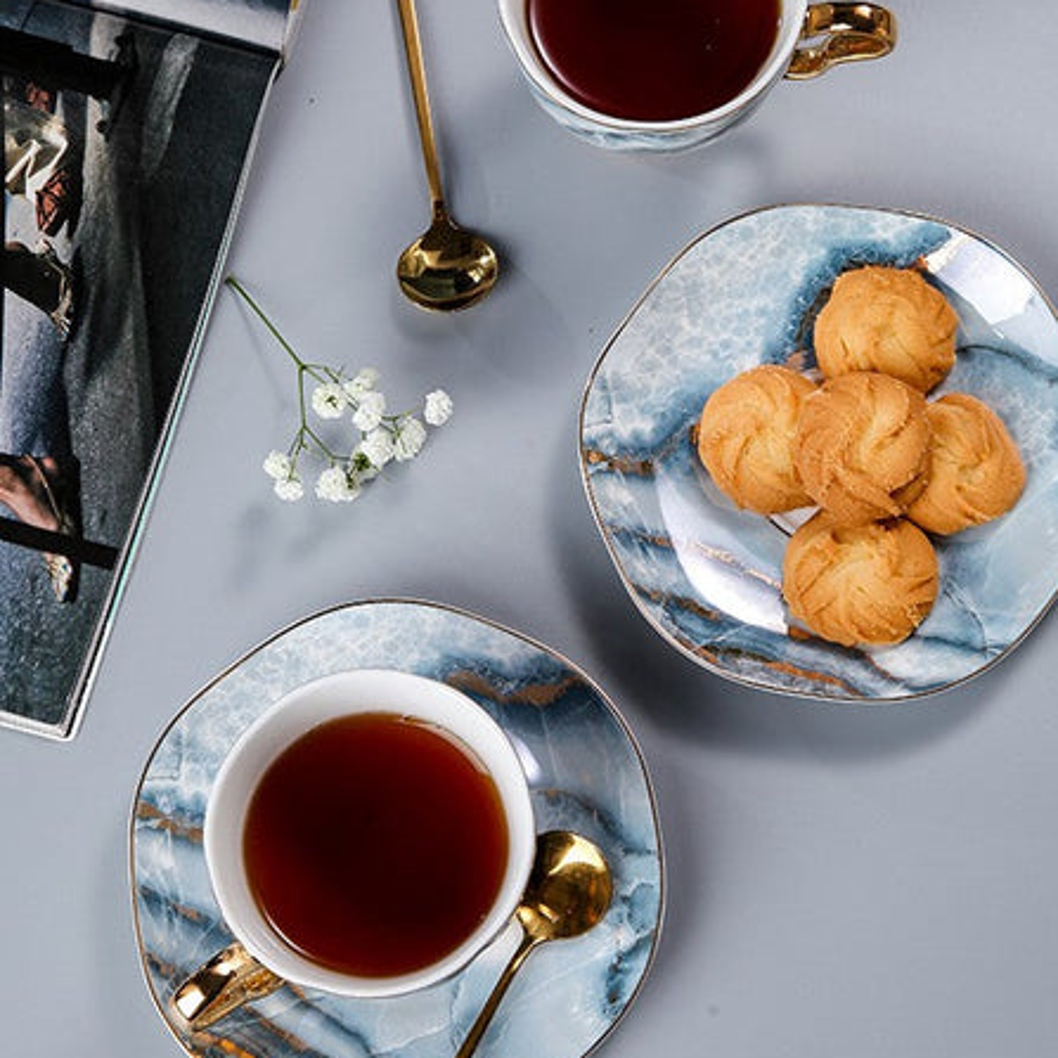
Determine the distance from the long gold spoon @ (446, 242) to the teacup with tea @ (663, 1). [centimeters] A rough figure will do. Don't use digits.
ten centimetres
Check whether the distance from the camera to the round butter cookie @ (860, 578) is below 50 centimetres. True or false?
false
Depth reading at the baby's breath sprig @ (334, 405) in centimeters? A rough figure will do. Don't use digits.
seventy-one centimetres
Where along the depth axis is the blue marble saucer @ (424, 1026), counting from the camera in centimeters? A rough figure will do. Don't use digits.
sixty-nine centimetres
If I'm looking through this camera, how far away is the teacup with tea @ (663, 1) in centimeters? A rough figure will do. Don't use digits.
seventy centimetres
